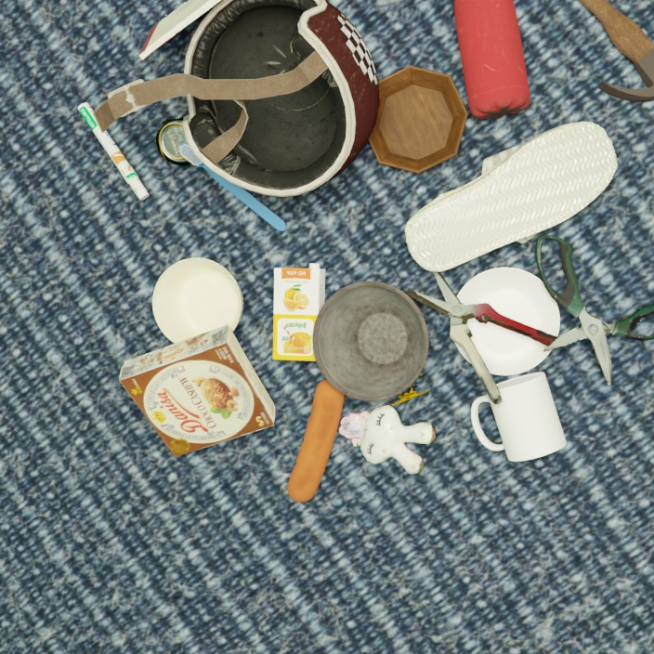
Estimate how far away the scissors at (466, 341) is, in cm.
102.7
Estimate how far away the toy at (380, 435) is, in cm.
108.4
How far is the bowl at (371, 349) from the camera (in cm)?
105.7
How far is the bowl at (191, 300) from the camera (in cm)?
109.0
